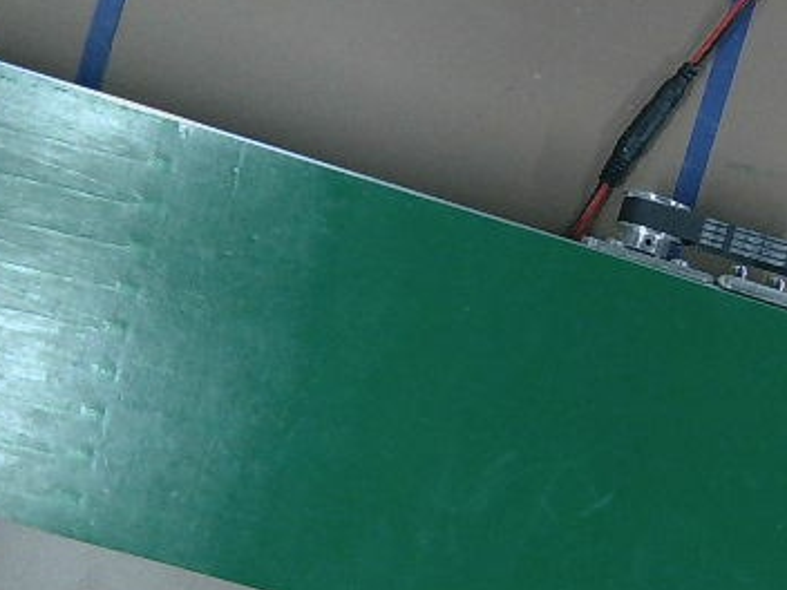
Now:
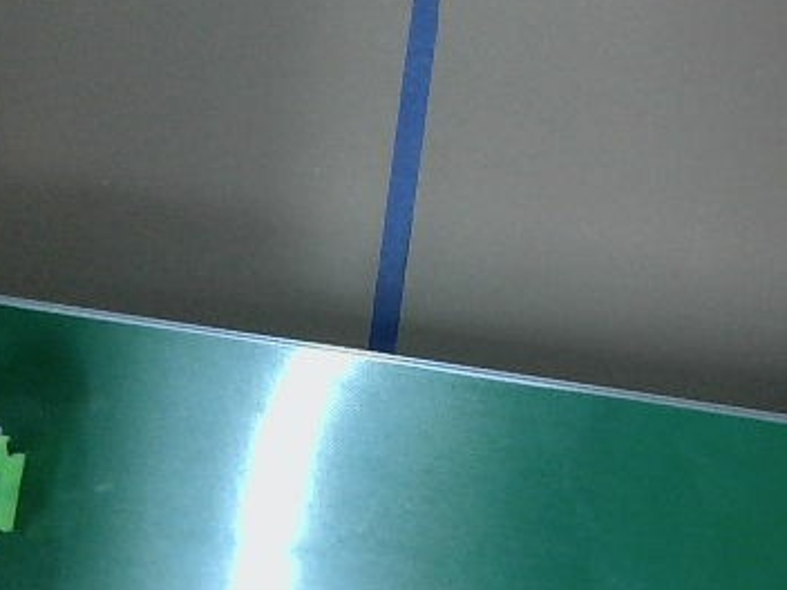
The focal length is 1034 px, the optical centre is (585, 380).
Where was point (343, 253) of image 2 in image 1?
[58, 12]
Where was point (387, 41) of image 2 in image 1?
out of view
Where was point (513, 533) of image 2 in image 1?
[166, 250]
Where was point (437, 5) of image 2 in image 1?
out of view
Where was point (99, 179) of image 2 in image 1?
out of view
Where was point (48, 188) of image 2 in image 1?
out of view
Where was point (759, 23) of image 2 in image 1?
out of view
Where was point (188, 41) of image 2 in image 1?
out of view
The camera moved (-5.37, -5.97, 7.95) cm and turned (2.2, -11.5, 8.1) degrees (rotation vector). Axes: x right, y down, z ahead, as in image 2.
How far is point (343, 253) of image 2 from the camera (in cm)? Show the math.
In image 1: (58, 12)
Lens distortion: small
With the camera's turn undone = (58, 12) rotated by (-2.2, 11.5, -8.1) degrees = (263, 140)
Parallax in y = 140 - 253 = -113 px
Pixels from centre = 140 - 380 = -240 px
Depth = (focal length × move down - pixels from centre × move ahead) / parallax = (1034 × (-5.97) - (-240) × 7.95) / (-113) = (-6172.98 - (-1908)) / (-113) = -4264.98 / (-113) = 37.7 cm
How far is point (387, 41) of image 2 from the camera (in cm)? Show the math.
In image 1: out of view, so can't triangulate
Estimated depth ≈ 36.7 cm
